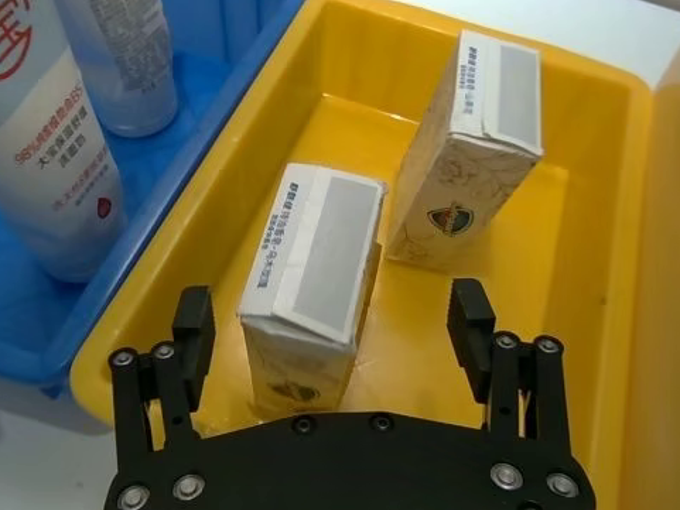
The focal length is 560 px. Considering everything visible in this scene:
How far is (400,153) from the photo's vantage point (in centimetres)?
33.0

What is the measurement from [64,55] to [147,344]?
112mm

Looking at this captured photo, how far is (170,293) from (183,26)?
200 millimetres

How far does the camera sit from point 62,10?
0.775 feet

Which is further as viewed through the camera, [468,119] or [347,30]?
[347,30]

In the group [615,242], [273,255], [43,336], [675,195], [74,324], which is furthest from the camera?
[43,336]

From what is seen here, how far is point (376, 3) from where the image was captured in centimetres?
28.8

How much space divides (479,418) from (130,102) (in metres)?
0.237

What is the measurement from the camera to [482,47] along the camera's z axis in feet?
0.745

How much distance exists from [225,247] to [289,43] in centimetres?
10.8

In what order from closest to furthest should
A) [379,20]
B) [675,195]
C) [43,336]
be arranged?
[675,195]
[43,336]
[379,20]

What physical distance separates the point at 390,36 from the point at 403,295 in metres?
0.138

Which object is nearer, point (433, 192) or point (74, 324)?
point (74, 324)

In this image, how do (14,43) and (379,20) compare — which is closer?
(14,43)

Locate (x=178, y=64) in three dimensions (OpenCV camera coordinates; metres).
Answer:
(-0.104, -0.123, 0.348)

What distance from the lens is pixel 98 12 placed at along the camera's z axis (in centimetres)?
23.8

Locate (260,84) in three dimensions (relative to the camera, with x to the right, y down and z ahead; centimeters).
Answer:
(-3.7, -8.1, 25.7)

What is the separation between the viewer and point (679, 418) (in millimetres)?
165

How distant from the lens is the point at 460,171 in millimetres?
218

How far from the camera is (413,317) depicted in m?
0.276

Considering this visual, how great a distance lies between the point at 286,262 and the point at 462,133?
85 millimetres

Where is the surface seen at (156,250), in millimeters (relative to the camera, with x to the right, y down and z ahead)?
(-69, -2, 206)

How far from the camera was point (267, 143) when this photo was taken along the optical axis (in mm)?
276
